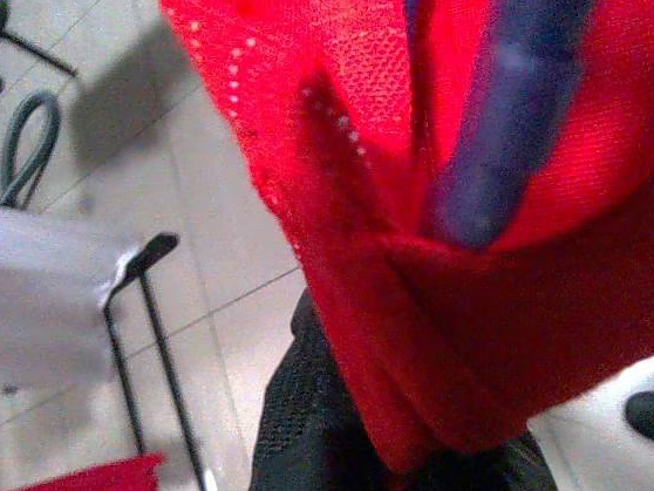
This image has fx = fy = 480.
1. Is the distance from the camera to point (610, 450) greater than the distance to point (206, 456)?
No.
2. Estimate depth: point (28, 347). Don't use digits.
Eighty-eight centimetres.
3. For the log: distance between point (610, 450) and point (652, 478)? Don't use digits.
Five centimetres.
